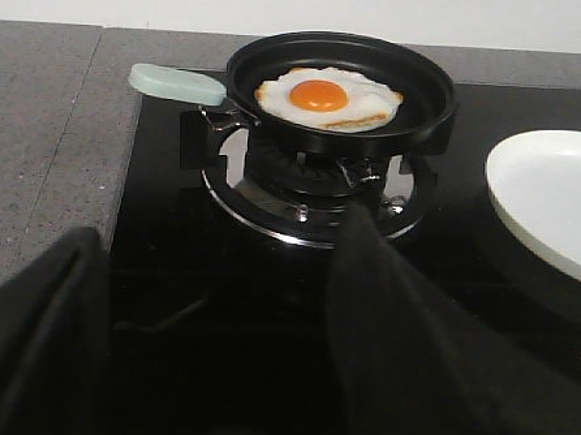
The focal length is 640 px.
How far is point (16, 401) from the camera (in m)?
0.076
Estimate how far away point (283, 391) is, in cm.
34.3
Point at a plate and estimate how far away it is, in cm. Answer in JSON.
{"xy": [567, 189], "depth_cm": 50.7}
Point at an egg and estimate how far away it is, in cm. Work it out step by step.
Location: (336, 99)
Endpoints: (261, 85), (395, 112)
Size in the image = √((395 - 261)² + (112 - 85)²) = 137 px
Actual size ≈ 9.9 cm
Depth = focal length × actual size / size in the image = 640 × 9.9 / 137 = 46.2 cm
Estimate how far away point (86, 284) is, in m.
0.100
